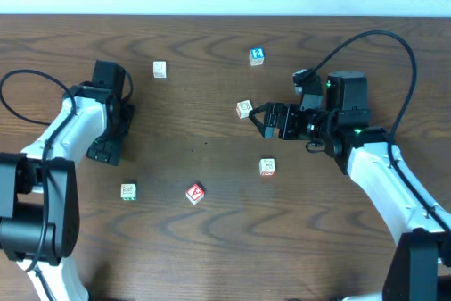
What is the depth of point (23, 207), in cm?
50.9
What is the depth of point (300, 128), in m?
0.740
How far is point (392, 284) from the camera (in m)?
0.471
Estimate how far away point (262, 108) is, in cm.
77.1
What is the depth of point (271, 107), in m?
0.739
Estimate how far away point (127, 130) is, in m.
0.851
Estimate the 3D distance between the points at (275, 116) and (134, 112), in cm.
30.8
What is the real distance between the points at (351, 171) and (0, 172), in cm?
47.5
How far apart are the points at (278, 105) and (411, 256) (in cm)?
38.0
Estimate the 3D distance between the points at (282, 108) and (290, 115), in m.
0.022
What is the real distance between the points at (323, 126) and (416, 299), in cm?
33.8
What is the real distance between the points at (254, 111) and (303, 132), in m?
0.111
